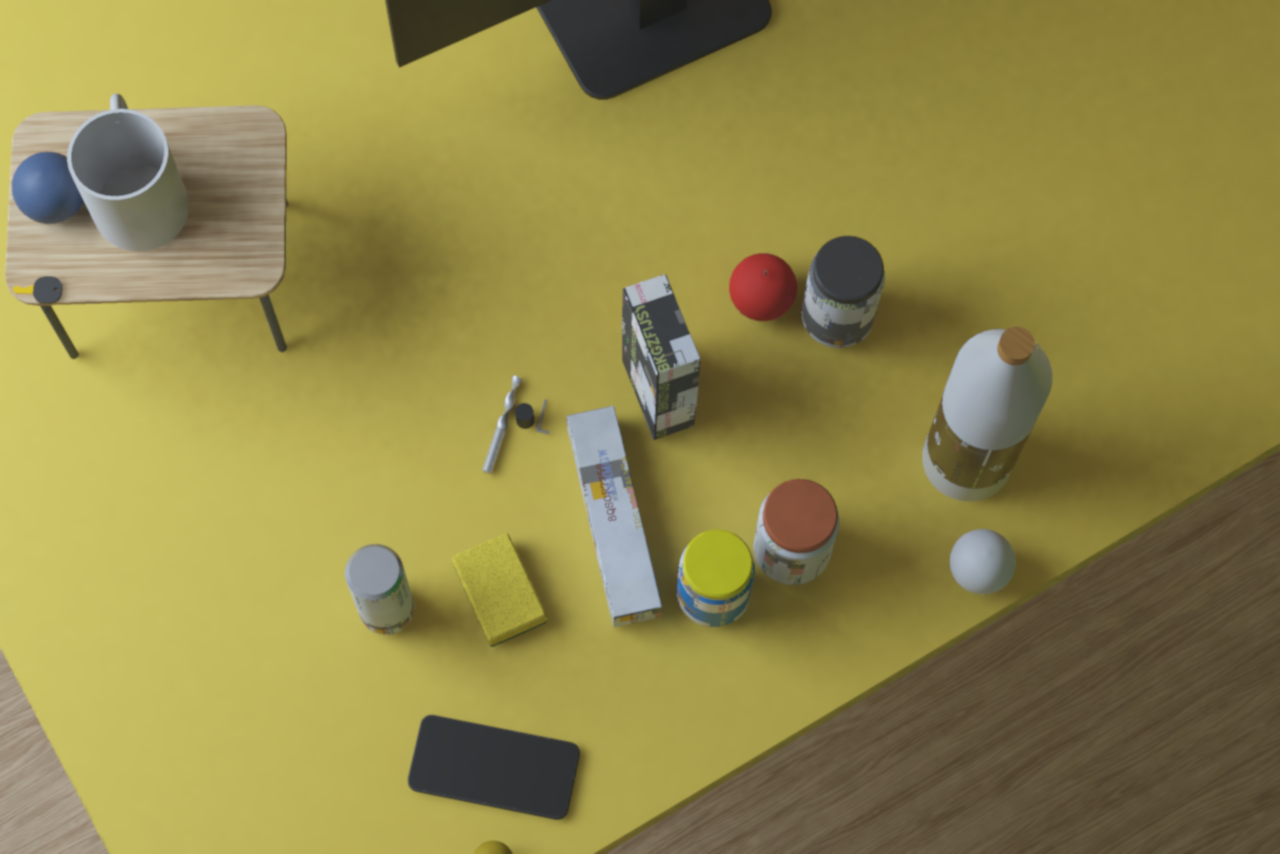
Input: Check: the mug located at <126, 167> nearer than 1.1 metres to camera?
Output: no
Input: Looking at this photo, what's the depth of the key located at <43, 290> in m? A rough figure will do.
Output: 2.2 metres
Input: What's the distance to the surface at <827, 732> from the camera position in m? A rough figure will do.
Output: 3.1 metres
